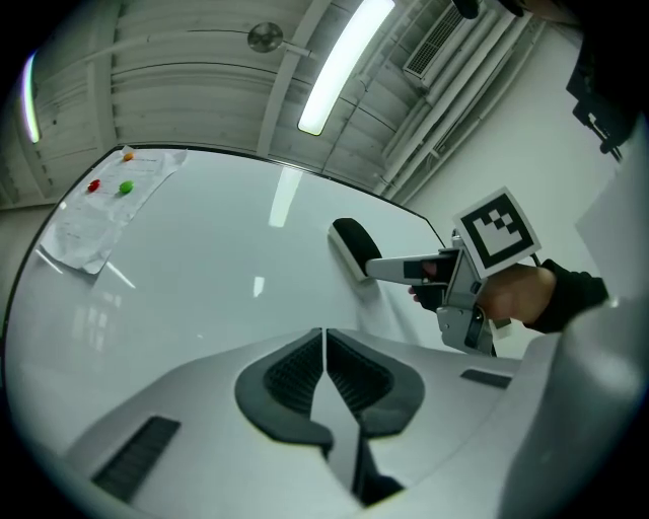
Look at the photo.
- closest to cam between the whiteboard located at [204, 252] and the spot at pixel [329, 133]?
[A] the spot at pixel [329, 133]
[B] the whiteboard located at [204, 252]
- [B] the whiteboard located at [204, 252]
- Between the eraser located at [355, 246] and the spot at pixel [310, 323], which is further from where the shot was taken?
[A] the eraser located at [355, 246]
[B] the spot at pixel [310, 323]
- [A] the eraser located at [355, 246]
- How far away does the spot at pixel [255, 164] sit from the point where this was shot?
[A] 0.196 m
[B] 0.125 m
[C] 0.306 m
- [C] 0.306 m
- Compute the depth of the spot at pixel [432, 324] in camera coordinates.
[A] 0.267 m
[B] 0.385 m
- [A] 0.267 m
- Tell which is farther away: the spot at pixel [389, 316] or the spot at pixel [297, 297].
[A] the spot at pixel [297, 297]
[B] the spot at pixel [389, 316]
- [B] the spot at pixel [389, 316]
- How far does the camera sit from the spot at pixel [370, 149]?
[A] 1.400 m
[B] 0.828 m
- [A] 1.400 m
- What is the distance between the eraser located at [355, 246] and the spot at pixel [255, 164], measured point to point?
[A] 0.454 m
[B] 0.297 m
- [B] 0.297 m
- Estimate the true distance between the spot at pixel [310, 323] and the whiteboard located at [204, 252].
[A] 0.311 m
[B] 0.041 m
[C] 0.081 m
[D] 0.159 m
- [D] 0.159 m
